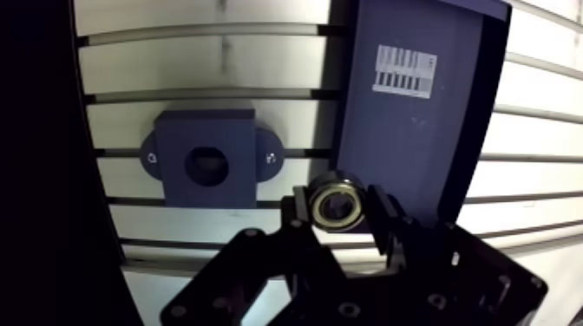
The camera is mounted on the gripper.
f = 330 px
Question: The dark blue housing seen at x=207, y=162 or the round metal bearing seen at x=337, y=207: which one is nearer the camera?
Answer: The round metal bearing

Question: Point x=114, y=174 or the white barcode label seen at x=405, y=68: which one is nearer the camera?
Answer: The white barcode label seen at x=405, y=68

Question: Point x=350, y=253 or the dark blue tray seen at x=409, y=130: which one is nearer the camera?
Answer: The dark blue tray seen at x=409, y=130

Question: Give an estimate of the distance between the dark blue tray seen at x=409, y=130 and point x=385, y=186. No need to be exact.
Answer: 5 centimeters

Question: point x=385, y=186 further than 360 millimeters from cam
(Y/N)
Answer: N

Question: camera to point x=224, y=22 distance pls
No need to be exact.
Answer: 22 centimeters

